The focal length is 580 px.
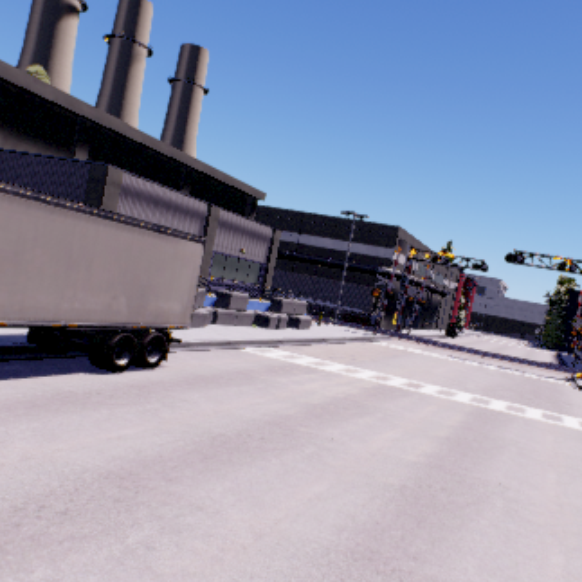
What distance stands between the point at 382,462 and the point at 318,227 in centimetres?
5326

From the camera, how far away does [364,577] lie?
647 cm

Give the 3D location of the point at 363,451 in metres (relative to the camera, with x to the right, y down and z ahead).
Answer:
(1.56, 3.39, 11.89)

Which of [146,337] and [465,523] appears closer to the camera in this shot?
[465,523]

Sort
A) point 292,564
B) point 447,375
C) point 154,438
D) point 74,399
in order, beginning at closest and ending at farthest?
1. point 292,564
2. point 154,438
3. point 74,399
4. point 447,375

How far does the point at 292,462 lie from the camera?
10.5m

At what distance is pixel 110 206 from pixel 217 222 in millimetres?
8312

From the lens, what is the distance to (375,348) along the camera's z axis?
37832mm

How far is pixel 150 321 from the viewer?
1668cm

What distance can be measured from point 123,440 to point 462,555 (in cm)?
597

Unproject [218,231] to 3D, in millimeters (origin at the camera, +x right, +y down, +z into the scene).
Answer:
(-3982, -3403, 35200)

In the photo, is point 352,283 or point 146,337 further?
point 352,283

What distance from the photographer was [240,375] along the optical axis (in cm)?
1870

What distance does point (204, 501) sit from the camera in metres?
8.10

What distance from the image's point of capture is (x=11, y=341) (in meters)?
16.6

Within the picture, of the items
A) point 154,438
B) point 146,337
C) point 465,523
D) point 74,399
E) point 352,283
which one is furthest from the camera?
point 352,283

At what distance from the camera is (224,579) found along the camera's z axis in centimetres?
609

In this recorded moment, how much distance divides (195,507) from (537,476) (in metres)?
7.95

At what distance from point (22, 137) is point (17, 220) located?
74.0ft

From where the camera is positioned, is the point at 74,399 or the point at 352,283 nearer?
the point at 74,399

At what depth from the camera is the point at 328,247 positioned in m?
62.8

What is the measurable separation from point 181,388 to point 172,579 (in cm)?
950

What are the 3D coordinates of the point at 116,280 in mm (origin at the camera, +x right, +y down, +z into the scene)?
(-4219, -220, 15241)
